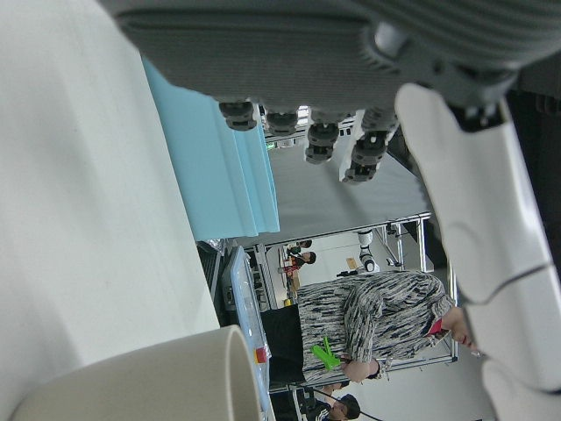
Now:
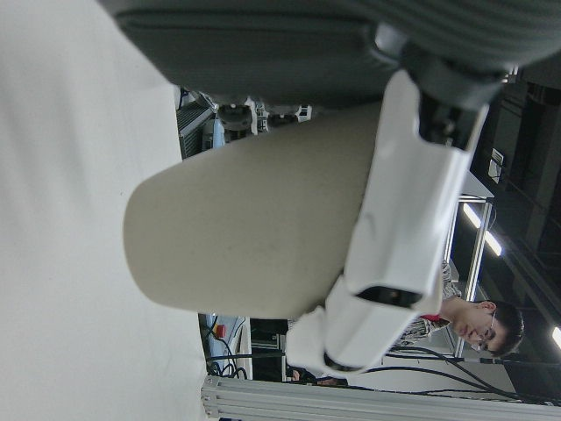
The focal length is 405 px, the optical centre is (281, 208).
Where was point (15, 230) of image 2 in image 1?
out of view
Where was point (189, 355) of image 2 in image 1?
out of view
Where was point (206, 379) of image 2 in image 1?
out of view
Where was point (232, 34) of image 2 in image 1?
on the gripper
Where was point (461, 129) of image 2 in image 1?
on the gripper
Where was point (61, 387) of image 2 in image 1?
out of view
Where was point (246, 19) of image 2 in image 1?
on the gripper
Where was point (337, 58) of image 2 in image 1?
on the gripper
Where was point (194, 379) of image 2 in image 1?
out of view
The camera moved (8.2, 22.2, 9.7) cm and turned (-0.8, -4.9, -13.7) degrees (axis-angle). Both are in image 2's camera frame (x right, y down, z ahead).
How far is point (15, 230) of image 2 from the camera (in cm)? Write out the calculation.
Match in image 1: out of view, so can't triangulate
Depth ≈ 26.2 cm
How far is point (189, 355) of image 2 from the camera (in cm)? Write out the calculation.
Match in image 1: out of view, so can't triangulate
Depth ≈ 60.5 cm
